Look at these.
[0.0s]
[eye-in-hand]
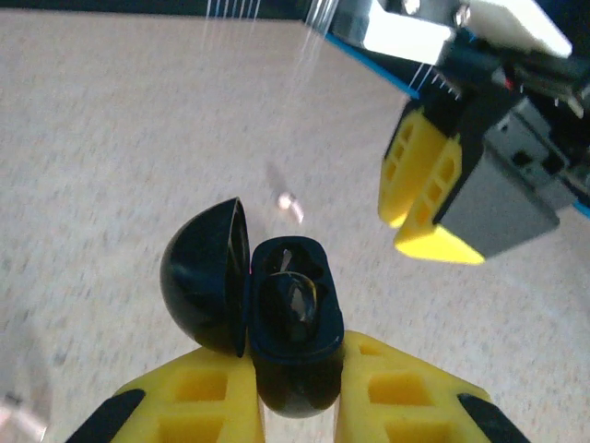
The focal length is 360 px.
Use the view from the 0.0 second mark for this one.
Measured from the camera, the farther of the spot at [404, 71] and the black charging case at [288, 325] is the spot at [404, 71].
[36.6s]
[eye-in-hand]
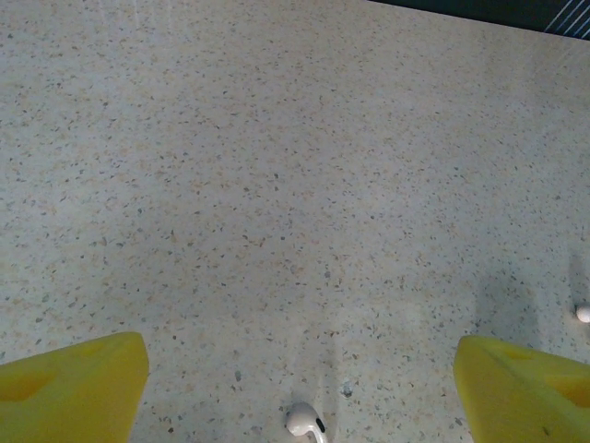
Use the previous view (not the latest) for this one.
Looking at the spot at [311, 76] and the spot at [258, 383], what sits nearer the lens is the spot at [258, 383].
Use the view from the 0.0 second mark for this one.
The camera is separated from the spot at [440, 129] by 181 mm.
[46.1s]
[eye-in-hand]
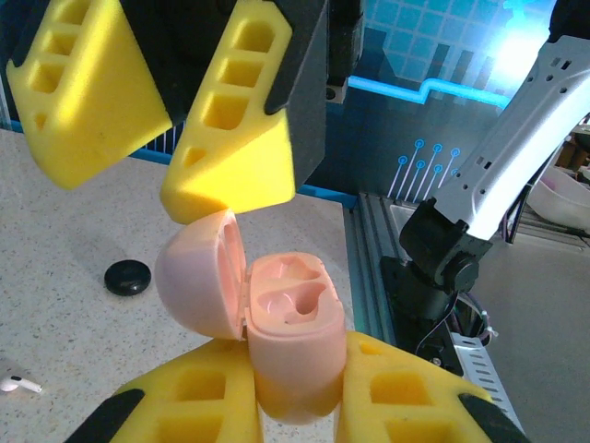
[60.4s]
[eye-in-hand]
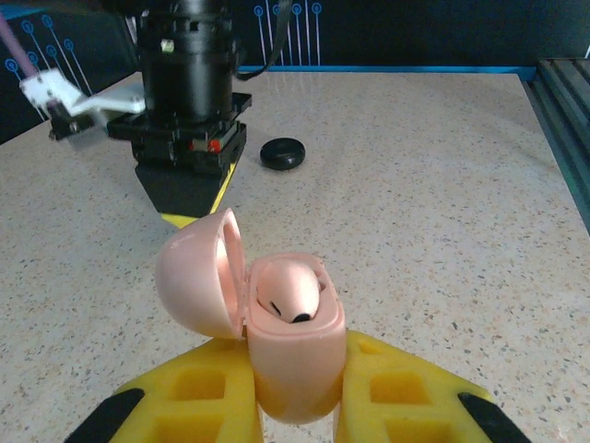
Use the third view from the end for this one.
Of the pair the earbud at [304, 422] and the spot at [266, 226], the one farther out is the spot at [266, 226].
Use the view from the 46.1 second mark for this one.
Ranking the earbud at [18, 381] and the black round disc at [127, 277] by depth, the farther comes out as the black round disc.
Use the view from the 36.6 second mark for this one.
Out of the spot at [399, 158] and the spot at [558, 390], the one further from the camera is the spot at [399, 158].
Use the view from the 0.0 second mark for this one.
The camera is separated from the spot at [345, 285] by 291 mm.
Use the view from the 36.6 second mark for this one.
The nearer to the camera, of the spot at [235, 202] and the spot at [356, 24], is the spot at [235, 202].
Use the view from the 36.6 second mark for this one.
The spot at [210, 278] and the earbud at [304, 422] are 97 mm apart.
